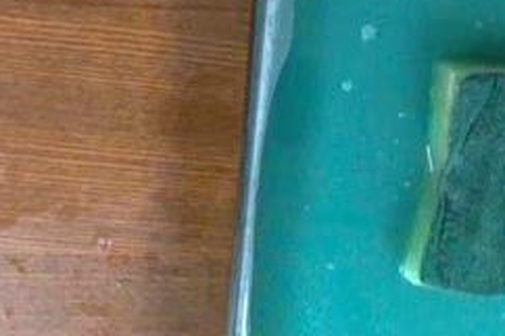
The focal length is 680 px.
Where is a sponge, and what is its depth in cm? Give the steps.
Location: (485, 178)
Edge pixels: (464, 293), (504, 65)
Size in pixels = √((504 − 464)² + (293 − 65)²) = 231 px
Real size ≈ 9.6 cm
Depth = focal length × real size ÷ size in pixels = 680 × 9.6 ÷ 231 = 28.3 cm
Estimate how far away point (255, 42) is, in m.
0.269
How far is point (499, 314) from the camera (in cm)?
30.5
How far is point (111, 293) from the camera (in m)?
0.288
